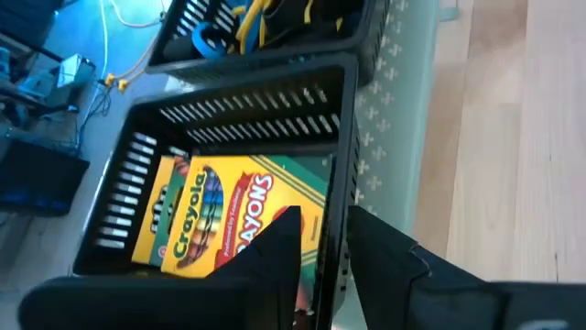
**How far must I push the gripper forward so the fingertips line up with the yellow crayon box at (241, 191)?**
In the pointing direction, the distance still to close between the jaws and the yellow crayon box at (241, 191) is 0.052 m.

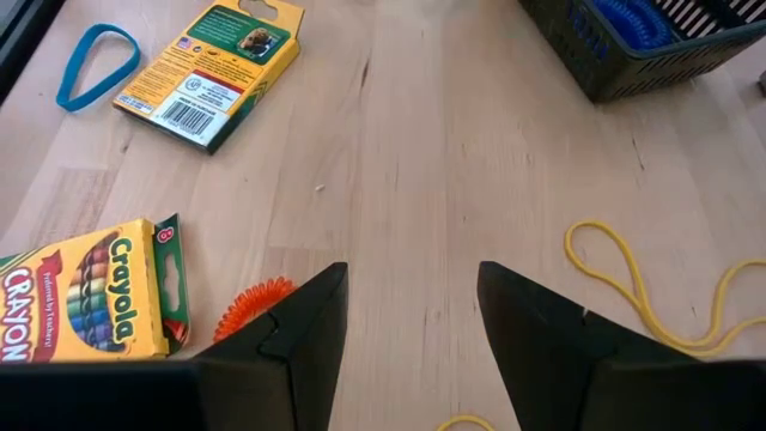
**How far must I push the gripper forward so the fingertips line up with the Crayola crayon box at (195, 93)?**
In the pointing direction, the distance still to close between the jaws and the Crayola crayon box at (195, 93) is 0.147 m.

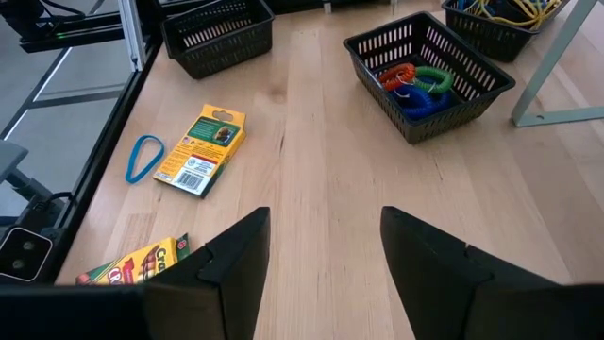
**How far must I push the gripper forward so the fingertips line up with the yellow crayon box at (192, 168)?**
In the pointing direction, the distance still to close between the jaws and the yellow crayon box at (192, 168) is 0.230 m.

